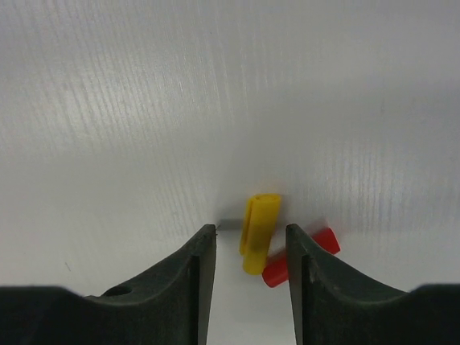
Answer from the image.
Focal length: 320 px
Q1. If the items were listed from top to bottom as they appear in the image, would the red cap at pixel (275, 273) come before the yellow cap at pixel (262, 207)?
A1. no

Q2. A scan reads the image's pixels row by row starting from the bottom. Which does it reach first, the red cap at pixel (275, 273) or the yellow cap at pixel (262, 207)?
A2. the red cap

